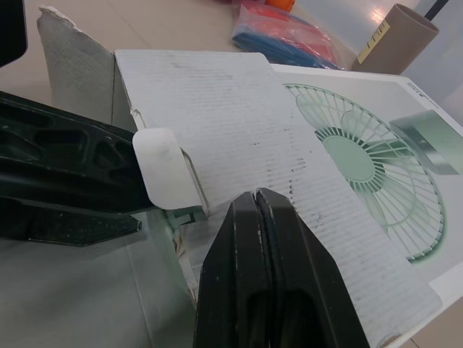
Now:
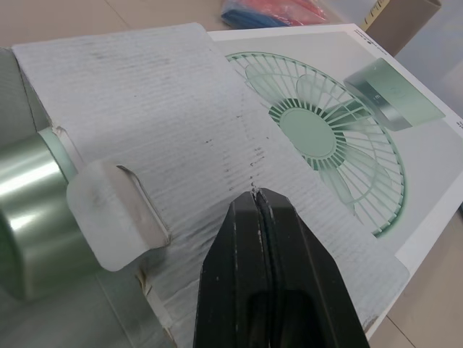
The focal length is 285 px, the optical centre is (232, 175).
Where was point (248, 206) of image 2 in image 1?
on the gripper
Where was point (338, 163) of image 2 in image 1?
[375, 189]
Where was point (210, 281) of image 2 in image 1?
on the gripper
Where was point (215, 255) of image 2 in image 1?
on the gripper
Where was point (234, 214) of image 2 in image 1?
on the gripper
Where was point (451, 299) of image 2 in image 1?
out of view
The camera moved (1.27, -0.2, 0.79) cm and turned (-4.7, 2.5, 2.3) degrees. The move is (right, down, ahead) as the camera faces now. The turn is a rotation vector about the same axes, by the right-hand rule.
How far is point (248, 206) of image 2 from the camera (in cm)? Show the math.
In image 1: it moves with the camera, so can't triangulate
Depth by eye ≈ 8.9 cm
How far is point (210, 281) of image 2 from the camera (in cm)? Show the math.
In image 1: it moves with the camera, so can't triangulate
Depth by eye ≈ 6.7 cm
